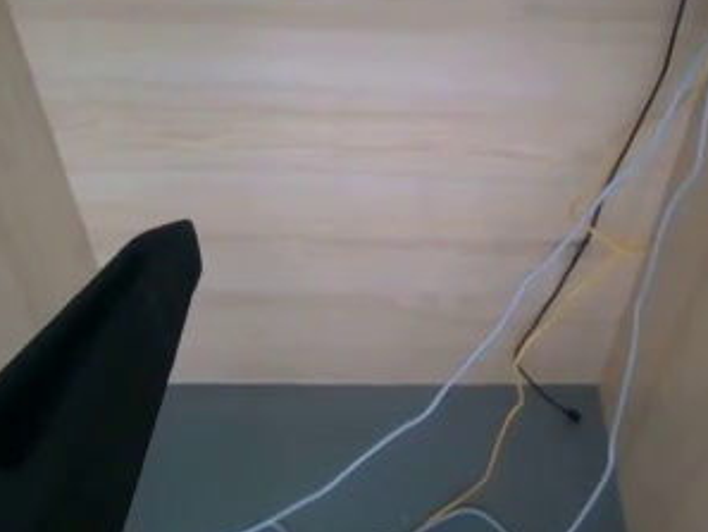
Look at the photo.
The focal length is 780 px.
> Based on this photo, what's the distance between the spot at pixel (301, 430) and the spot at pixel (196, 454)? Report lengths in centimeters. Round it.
15 cm
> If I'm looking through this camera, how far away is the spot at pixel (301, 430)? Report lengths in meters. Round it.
1.23 m
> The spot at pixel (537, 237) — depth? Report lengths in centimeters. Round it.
103 cm
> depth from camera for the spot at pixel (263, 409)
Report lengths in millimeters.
1255 mm
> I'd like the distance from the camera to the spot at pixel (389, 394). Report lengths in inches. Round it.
49 in
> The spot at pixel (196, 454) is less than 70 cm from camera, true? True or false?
False
